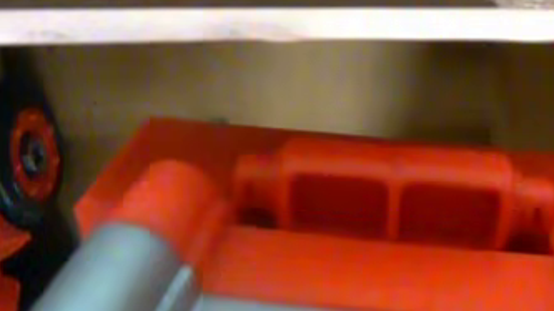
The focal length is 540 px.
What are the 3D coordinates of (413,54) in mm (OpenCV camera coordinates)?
(37, -27, 144)

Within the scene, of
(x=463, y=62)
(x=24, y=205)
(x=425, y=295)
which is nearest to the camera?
(x=425, y=295)

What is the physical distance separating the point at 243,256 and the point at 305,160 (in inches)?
0.79

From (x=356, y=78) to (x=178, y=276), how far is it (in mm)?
85

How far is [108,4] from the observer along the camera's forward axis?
148 mm

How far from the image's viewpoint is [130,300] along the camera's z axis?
7.4cm

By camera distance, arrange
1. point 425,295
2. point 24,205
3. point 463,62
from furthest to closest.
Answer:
1. point 463,62
2. point 24,205
3. point 425,295

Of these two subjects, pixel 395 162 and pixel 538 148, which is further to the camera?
pixel 538 148

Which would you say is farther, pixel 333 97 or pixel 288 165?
pixel 333 97

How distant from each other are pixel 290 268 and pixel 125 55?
0.288 ft

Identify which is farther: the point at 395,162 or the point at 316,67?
the point at 316,67

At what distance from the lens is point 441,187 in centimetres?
9.2

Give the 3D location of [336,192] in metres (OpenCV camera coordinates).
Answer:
(0.011, 0.007, 0.096)

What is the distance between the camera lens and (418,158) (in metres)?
0.093

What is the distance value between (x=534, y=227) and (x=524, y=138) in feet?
0.211

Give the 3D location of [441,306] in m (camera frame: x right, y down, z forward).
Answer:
(0.024, 0.022, 0.076)

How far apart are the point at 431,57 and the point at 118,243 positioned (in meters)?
0.099

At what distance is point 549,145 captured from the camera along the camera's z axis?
0.148 metres

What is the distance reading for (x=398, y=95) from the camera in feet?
0.484

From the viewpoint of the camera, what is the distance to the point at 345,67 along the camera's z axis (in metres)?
0.146

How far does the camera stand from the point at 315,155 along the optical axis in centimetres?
9.5

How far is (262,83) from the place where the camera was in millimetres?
149
